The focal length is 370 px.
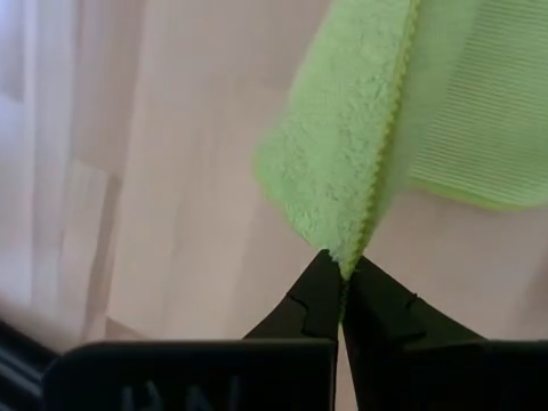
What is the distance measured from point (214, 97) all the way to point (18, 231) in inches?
7.88

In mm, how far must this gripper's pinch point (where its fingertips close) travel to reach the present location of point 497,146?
99

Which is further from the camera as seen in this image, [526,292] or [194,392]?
[526,292]

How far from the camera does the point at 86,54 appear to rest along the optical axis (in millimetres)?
238

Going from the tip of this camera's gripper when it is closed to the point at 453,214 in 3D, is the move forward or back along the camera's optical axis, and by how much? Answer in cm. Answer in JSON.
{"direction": "forward", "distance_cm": 5.9}

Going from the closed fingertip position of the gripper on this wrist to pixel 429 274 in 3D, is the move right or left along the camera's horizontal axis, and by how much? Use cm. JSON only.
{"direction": "right", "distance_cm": 5.8}

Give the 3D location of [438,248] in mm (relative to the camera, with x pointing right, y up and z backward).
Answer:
(80, -21, -173)

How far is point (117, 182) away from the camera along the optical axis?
0.247 metres

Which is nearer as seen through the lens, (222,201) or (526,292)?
(526,292)

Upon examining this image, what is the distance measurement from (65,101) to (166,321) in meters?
0.159

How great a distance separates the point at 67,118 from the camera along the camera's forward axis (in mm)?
254

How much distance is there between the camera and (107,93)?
0.237m

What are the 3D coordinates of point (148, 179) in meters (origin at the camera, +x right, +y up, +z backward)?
(-0.077, 0.016, -0.236)

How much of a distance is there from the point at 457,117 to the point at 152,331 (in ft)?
0.755

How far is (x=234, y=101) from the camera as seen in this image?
203mm

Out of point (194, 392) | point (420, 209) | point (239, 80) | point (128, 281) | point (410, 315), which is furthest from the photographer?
point (128, 281)

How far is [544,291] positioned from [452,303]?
0.131 ft

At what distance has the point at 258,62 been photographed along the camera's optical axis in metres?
0.193

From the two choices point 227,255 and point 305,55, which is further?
point 227,255

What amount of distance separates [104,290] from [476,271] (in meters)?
0.241

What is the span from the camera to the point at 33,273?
0.298 meters

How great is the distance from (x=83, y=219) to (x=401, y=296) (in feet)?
0.813

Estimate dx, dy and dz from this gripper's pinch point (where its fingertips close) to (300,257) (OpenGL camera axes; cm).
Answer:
(-0.4, -0.8, -9.5)

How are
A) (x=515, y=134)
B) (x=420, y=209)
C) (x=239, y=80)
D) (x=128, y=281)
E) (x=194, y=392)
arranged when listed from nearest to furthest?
(x=194, y=392) < (x=515, y=134) < (x=420, y=209) < (x=239, y=80) < (x=128, y=281)

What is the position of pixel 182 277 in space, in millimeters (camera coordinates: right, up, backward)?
(-58, -46, -240)

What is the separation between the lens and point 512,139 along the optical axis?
0.488ft

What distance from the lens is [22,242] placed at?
0.296 m
